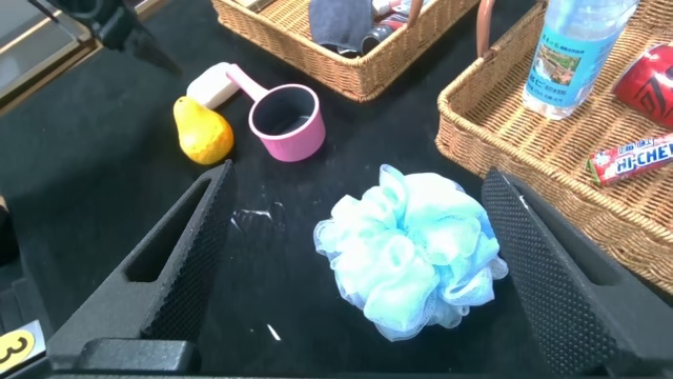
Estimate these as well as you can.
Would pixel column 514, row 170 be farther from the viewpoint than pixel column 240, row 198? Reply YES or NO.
NO
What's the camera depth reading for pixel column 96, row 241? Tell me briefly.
The depth at pixel column 96, row 241 is 444 millimetres.
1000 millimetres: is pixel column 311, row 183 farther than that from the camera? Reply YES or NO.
NO
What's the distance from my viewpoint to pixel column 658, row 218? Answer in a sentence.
Relative to the camera, pixel column 658, row 218 sits at a depth of 309 millimetres.
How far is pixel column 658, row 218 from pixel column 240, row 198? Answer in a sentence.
A straight line from pixel column 658, row 218 to pixel column 240, row 198 would be 431 millimetres long.
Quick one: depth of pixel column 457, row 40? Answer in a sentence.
From the viewpoint of this photo, pixel column 457, row 40 is 482 millimetres away.
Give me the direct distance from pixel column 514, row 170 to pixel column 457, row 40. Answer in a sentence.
The distance separating pixel column 514, row 170 and pixel column 457, row 40 is roughly 251 millimetres.
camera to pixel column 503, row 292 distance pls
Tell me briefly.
Pixel column 503, row 292 sits 307 millimetres from the camera.
